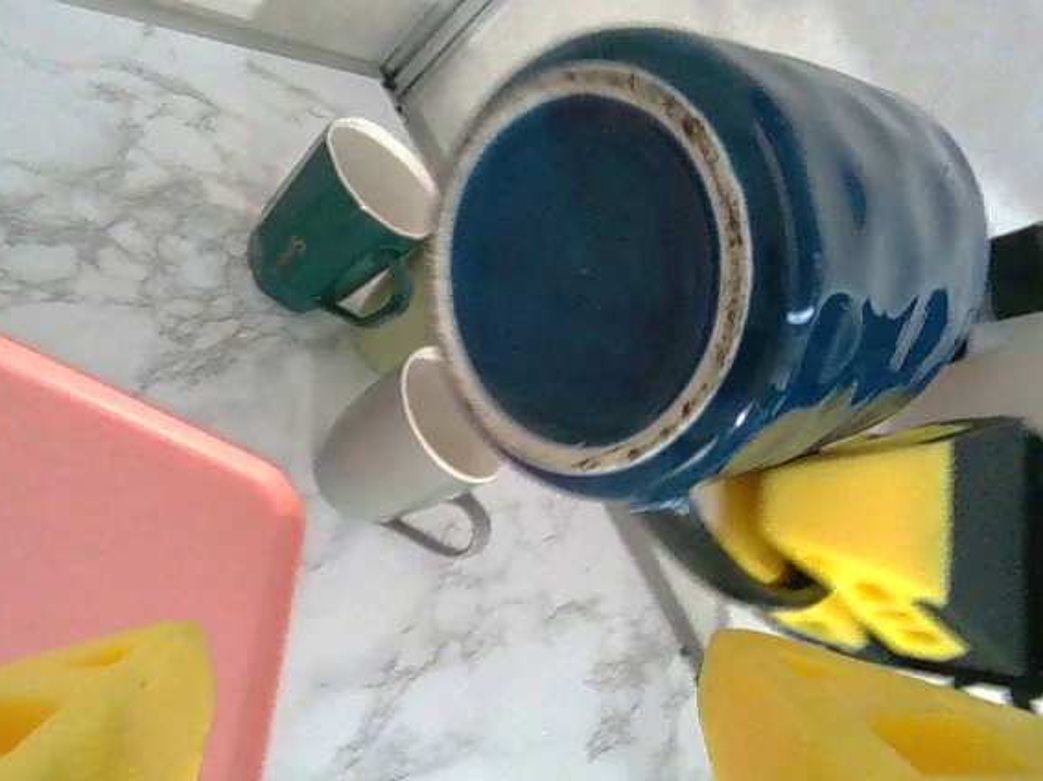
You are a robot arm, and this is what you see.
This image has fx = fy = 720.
The span of the blue mug along its longest direction is 4.4 inches.
From the image, the width of the blue mug is estimated at 3.0 inches.
The pink tray is at a depth of 12.6 inches.
